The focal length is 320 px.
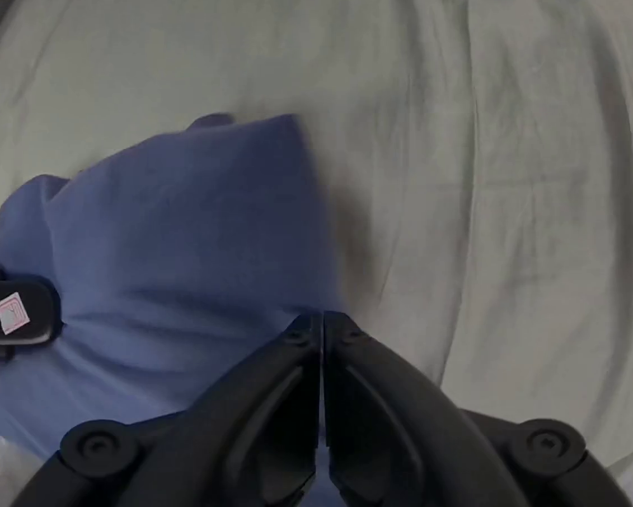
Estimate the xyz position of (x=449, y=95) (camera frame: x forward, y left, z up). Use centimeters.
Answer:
(13.8, -6.9, 7.8)

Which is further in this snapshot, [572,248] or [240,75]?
[240,75]

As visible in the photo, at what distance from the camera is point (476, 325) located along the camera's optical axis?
13.2cm

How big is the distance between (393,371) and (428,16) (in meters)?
0.184

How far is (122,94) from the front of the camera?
0.632 feet

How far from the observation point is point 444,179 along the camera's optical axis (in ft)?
0.453

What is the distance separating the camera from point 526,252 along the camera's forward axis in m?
0.128

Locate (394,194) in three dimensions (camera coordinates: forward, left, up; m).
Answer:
(0.144, -0.036, 0.027)

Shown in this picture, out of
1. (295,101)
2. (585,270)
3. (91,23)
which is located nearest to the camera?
(585,270)

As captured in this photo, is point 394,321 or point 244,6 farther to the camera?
point 244,6

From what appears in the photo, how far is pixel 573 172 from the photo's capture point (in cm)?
12.2

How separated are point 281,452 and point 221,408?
0.085 ft

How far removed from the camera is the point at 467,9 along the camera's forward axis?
0.447 feet

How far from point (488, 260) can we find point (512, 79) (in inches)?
3.84

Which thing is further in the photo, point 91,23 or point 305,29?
point 91,23

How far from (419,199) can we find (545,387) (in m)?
0.114

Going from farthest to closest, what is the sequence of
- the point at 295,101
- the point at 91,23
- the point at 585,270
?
the point at 91,23
the point at 295,101
the point at 585,270

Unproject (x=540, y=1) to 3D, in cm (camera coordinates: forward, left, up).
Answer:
(12.4, -14.9, 15.2)

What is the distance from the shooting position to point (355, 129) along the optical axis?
5.88 inches

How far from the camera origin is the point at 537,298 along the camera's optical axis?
0.413 ft

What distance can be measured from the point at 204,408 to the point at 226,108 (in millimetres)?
161

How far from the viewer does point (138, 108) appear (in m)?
0.186
